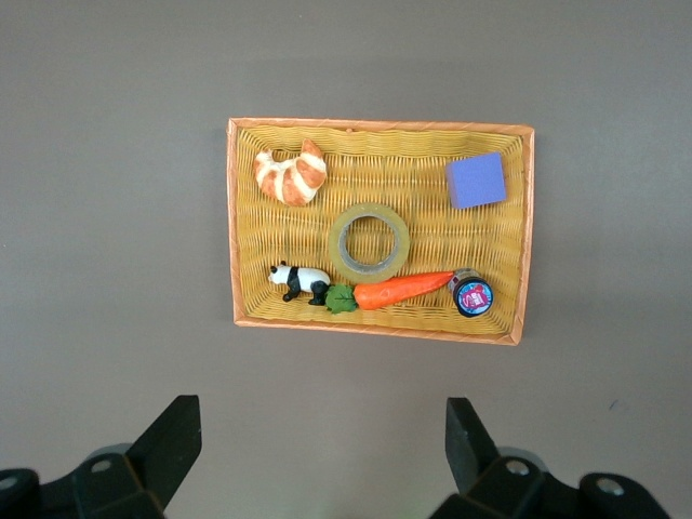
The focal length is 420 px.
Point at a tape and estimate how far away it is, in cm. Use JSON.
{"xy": [359, 273], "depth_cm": 58.4}
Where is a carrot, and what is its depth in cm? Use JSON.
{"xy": [373, 296], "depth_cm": 59.1}
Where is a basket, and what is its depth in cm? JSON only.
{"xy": [387, 162], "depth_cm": 59.9}
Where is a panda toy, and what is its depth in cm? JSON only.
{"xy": [301, 280], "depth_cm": 60.4}
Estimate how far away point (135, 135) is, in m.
0.630
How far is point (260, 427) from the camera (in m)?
0.677
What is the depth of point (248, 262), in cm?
60.4
